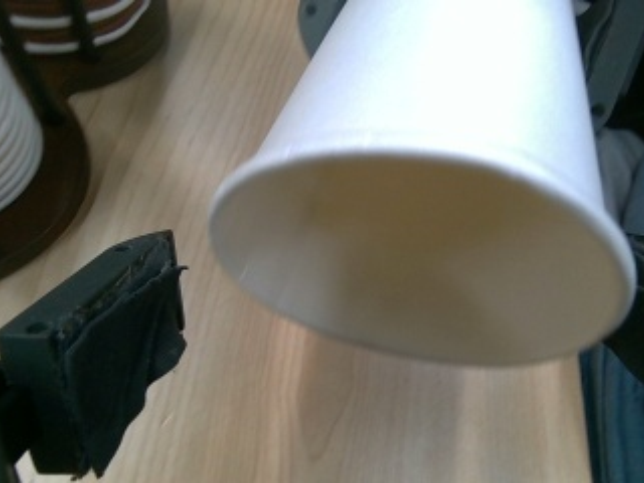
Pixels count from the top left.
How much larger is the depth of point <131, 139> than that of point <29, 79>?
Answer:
40 mm
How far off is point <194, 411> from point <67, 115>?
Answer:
136 mm
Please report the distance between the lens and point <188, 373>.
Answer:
170 mm
